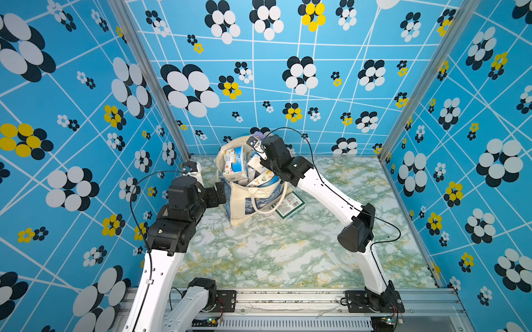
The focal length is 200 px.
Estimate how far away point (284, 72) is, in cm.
90.1
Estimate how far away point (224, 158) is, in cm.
85.2
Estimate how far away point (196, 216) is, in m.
0.51
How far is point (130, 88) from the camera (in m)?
0.78
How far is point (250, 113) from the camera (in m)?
1.06
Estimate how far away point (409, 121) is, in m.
1.02
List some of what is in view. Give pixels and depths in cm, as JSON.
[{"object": "green white tissue pack", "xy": [293, 203], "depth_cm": 95.4}]
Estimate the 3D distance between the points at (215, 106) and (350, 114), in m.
0.69
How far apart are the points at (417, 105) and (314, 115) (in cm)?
47.4
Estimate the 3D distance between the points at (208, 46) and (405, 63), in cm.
82.5
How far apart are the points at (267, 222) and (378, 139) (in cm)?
78.0
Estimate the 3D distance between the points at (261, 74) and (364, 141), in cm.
69.8
